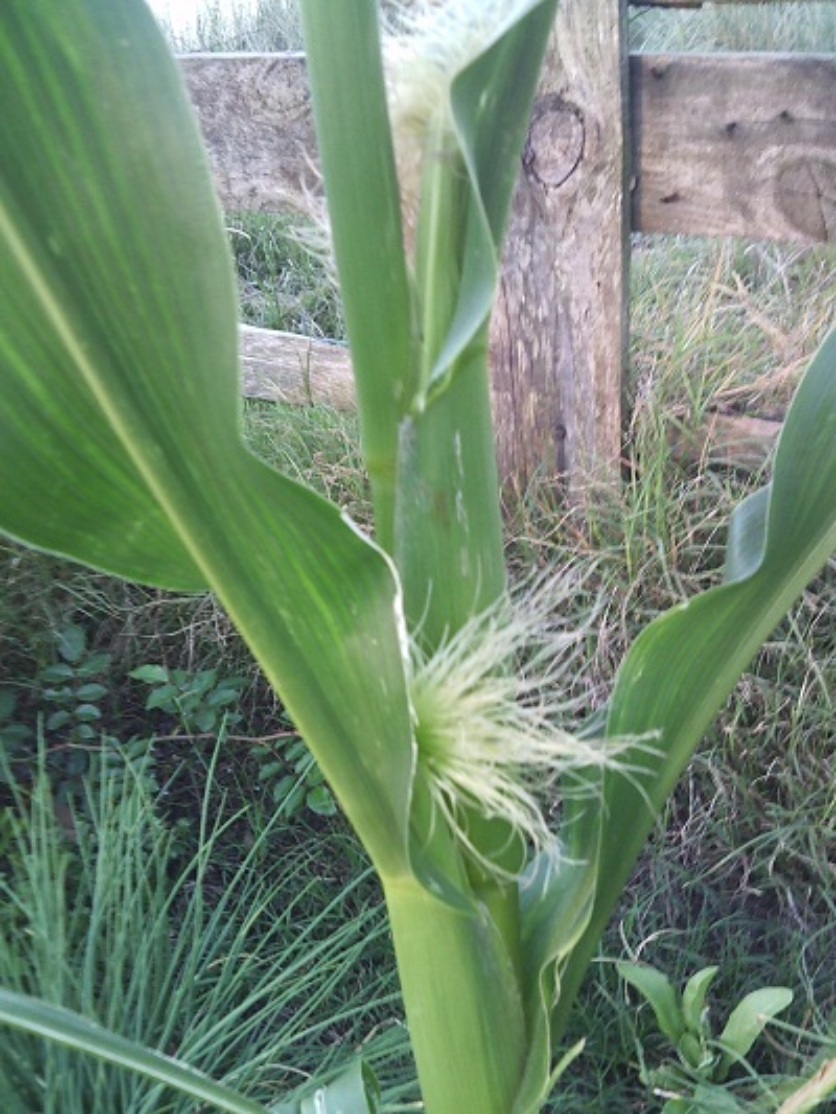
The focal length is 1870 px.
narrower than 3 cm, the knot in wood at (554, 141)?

No.

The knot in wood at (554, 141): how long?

About 7 cm.

